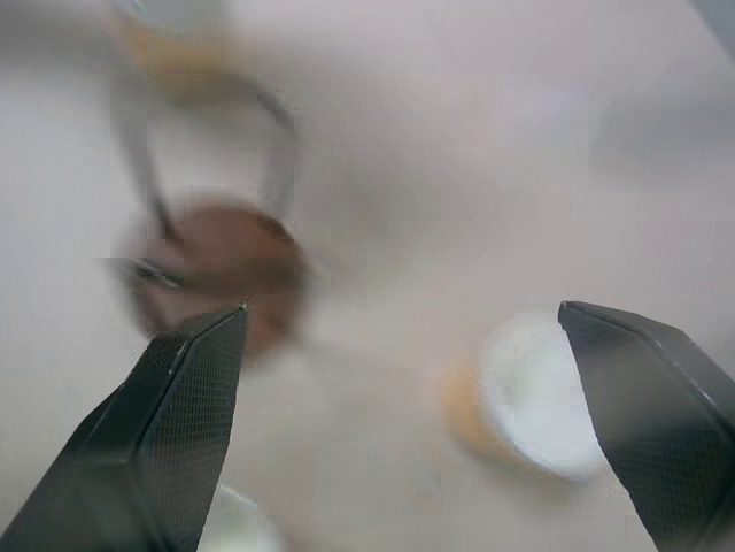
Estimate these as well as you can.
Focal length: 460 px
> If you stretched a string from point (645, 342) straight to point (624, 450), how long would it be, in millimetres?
Estimated: 20 millimetres.
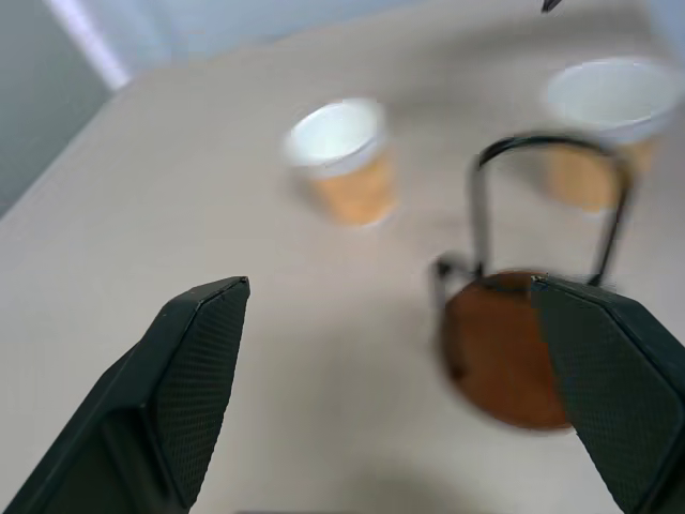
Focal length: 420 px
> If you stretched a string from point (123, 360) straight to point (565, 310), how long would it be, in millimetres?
Estimated: 84 millimetres.
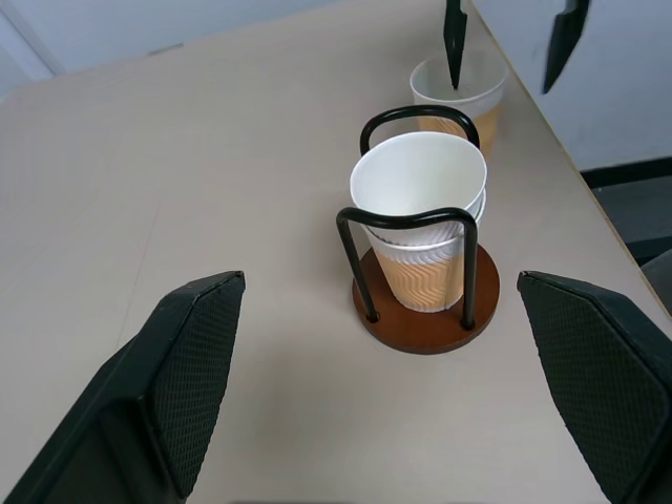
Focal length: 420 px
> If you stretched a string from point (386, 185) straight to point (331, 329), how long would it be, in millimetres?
Estimated: 115 millimetres.
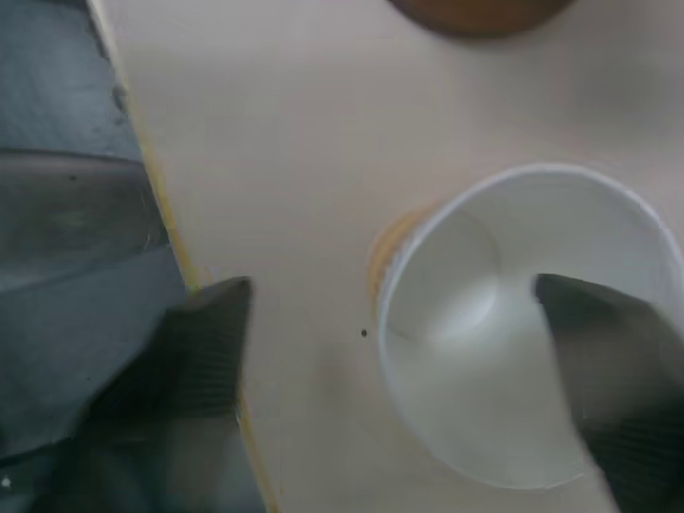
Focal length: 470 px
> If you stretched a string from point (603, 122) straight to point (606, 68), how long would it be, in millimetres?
Estimated: 22 millimetres.
